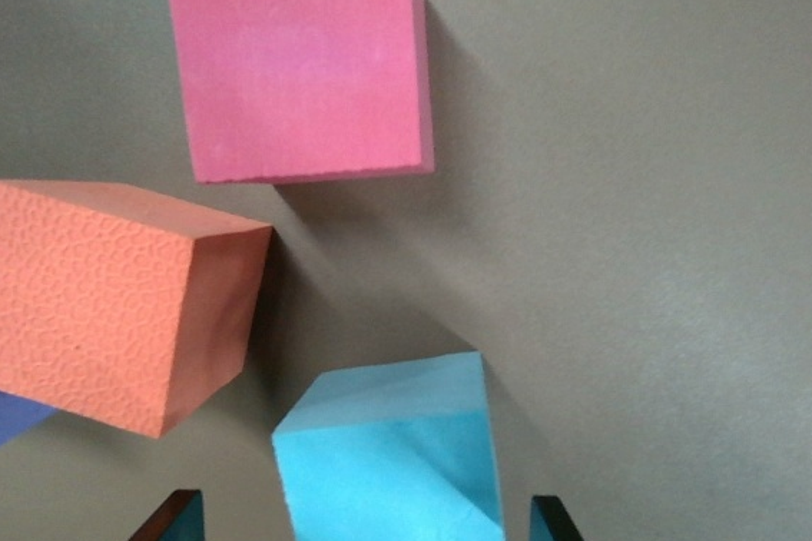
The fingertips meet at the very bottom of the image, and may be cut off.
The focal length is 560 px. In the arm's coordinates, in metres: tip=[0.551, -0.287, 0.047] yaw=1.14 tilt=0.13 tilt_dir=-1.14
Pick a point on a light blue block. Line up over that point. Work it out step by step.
Light blue block: at (387, 464)
Spot straight below the gripper: (367, 523)
Gap right in the image ~ 0.007 m
Gap up in the image ~ 0.022 m
Image right, in the arm's axes = (cos(yaw), sin(yaw)) = (cos(1.14), sin(1.14)) = (0.418, 0.909)
Image up, in the arm's axes = (-sin(yaw), cos(yaw)) = (-0.909, 0.418)
Move = gap right * image right + gap up * image up = 0.007 * (0.418, 0.909) + 0.022 * (-0.909, 0.418) = (-0.017, 0.016) m
Target = tip + move = (0.551, -0.287) + (-0.017, 0.016) = (0.534, -0.271) m
Distance to move = sqrt((-0.017)**2 + 0.016**2) = 0.023 m
Lined up before moving (within 0.02 m)? 0.023 >= 0.02, so no
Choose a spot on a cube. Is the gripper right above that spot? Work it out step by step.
Cube: at (119, 289)
Spot straight below the gripper: (367, 523)
Gap right in the image ~ -0.064 m
Gap up in the image ~ 0.072 m
Image right, in the arm's axes = (cos(yaw), sin(yaw)) = (cos(1.14), sin(1.14)) = (0.418, 0.909)
Image up, in the arm's axes = (-sin(yaw), cos(yaw)) = (-0.909, 0.418)
Move = gap right * image right + gap up * image up = -0.064 * (0.418, 0.909) + 0.072 * (-0.909, 0.418) = (-0.092, -0.028) m
Target = tip + move = (0.551, -0.287) + (-0.092, -0.028) = (0.459, -0.315) m
Distance to move = sqrt((-0.092)**2 + (-0.028)**2) = 0.096 m
Lined up (within 0.02 m)? 0.096 >= 0.02, so no
